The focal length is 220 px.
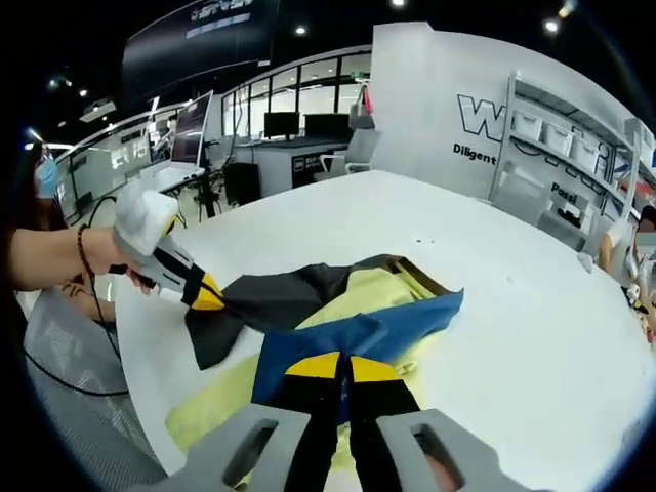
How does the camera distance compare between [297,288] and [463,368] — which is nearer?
[463,368]

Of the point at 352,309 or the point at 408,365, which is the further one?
the point at 352,309

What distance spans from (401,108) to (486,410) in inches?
113.08

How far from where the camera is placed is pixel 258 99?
165.04 inches

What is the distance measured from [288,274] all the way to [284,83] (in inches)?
203.24

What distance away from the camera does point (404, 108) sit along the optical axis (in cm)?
211.6

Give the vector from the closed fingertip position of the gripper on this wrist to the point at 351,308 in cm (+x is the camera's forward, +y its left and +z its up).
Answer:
(13.0, -0.3, -0.7)

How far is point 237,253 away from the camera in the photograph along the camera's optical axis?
1.290 ft

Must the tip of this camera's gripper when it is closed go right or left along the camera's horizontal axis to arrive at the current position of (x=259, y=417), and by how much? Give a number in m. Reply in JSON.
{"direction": "left", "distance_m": 0.037}

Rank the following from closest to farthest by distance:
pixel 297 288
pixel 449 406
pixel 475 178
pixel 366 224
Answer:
pixel 449 406 < pixel 297 288 < pixel 366 224 < pixel 475 178

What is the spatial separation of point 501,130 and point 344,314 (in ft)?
8.722

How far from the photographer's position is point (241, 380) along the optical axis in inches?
7.48

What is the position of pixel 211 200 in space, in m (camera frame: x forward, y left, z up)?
(0.732, 0.507, 0.222)

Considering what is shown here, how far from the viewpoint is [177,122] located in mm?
559

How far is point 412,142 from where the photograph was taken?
7.526 feet

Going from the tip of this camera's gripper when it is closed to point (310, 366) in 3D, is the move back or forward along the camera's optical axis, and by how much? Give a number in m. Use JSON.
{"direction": "back", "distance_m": 0.039}

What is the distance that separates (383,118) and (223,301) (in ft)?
9.291

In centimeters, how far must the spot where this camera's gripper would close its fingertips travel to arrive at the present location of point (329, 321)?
12.0

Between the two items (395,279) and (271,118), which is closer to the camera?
(395,279)

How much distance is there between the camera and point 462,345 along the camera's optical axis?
9.47 inches

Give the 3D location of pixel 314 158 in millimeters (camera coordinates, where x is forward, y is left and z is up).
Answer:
(2172, 276, 1063)

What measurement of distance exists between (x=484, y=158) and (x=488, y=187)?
33.7cm

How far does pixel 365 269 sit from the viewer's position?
1.061 ft

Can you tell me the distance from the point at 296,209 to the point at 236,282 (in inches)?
12.50

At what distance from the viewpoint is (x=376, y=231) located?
0.490 m

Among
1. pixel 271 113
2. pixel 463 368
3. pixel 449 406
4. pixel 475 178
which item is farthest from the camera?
pixel 271 113

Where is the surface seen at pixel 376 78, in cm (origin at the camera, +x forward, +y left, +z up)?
(205.9, -47.5, 228.7)
